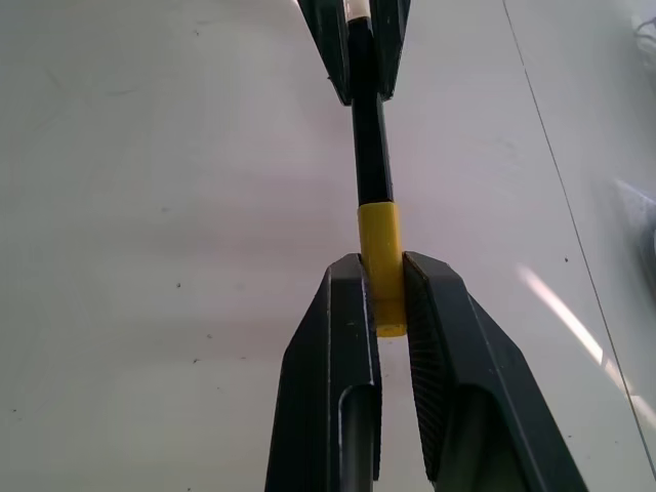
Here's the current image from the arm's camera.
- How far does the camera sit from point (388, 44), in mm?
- Point (388, 44) sits about 113 mm away.
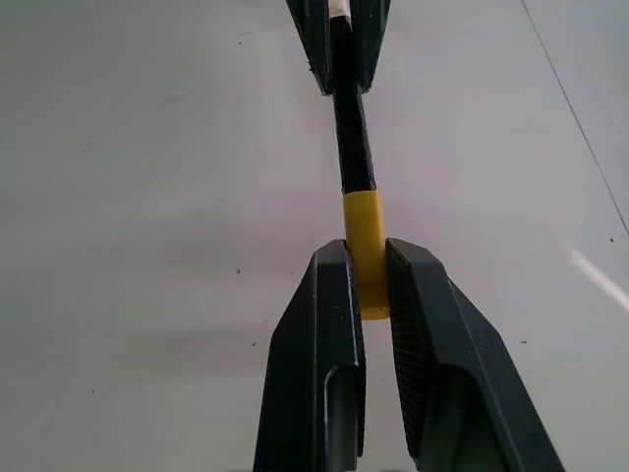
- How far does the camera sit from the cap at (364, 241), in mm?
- The cap at (364, 241) sits about 93 mm away.
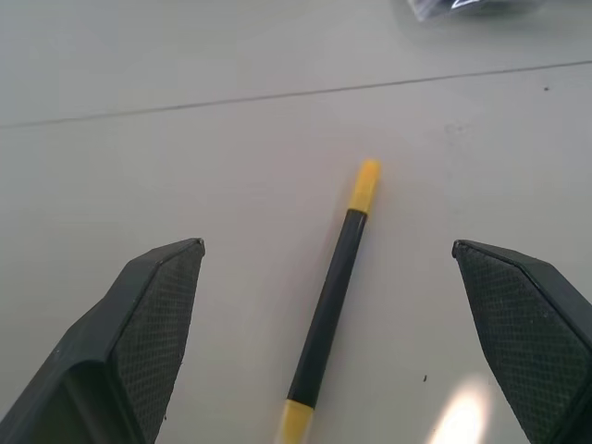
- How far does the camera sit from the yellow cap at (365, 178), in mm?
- The yellow cap at (365, 178) sits about 182 mm away.
